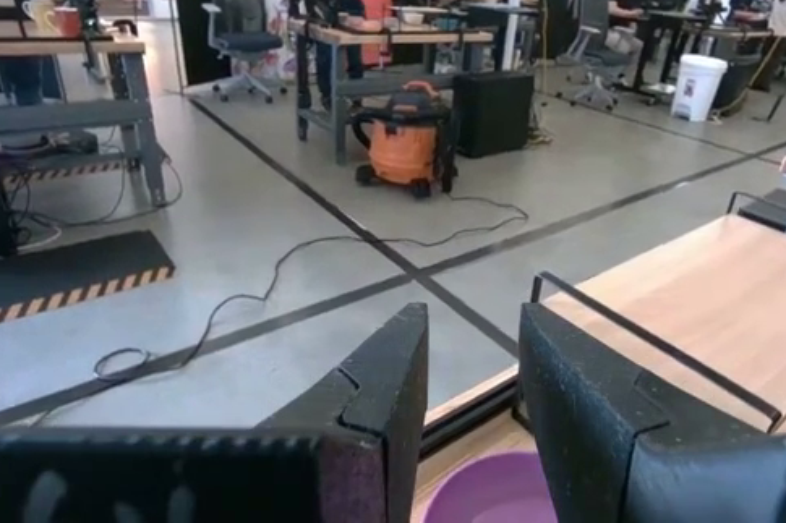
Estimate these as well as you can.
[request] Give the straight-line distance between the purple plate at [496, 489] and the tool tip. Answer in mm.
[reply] 405 mm
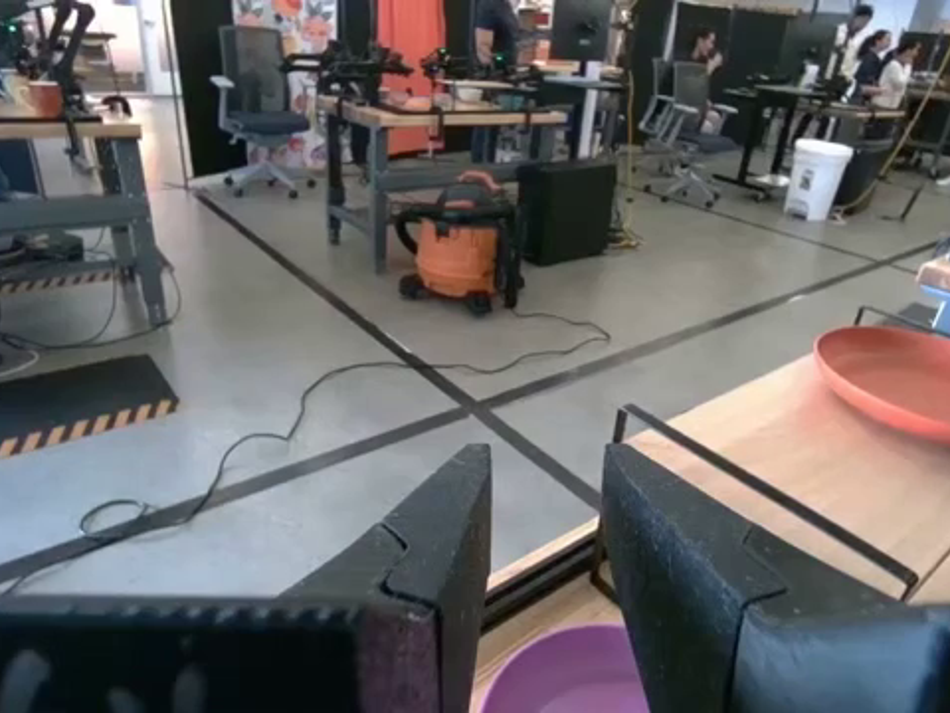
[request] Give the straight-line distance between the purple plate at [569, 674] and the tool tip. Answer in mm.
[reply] 404 mm
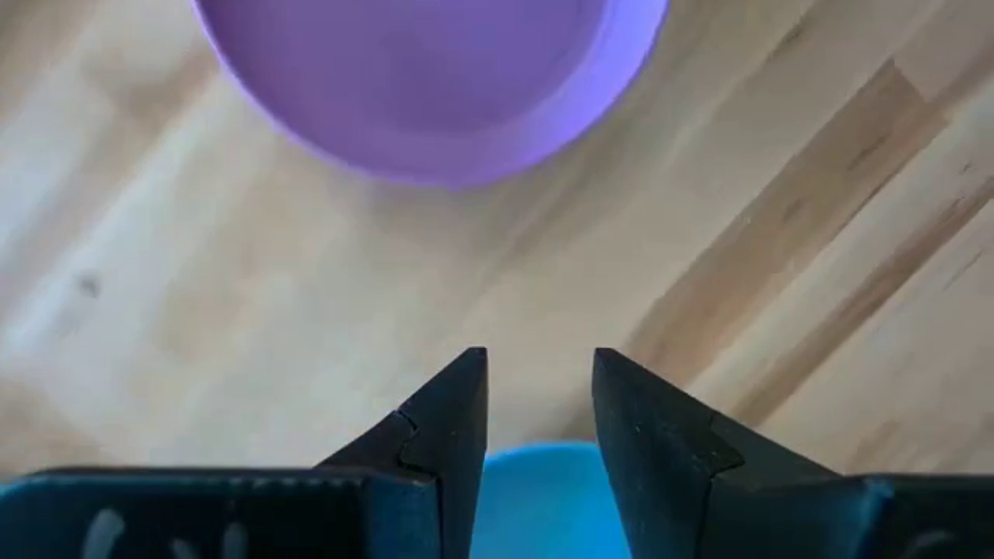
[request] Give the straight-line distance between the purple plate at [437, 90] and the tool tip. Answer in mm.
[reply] 163 mm
